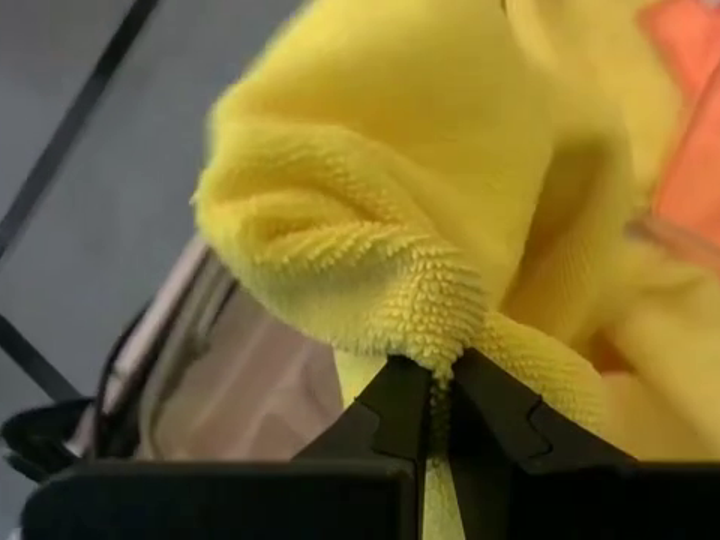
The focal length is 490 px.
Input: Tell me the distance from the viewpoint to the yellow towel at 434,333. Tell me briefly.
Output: 0.090m from the camera.
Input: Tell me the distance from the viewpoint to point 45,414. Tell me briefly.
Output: 0.320m from the camera.
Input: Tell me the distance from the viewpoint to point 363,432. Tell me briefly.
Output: 0.064m from the camera.
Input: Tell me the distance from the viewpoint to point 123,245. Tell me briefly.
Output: 1.319m from the camera.
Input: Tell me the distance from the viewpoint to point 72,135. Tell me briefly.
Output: 1.403m from the camera.
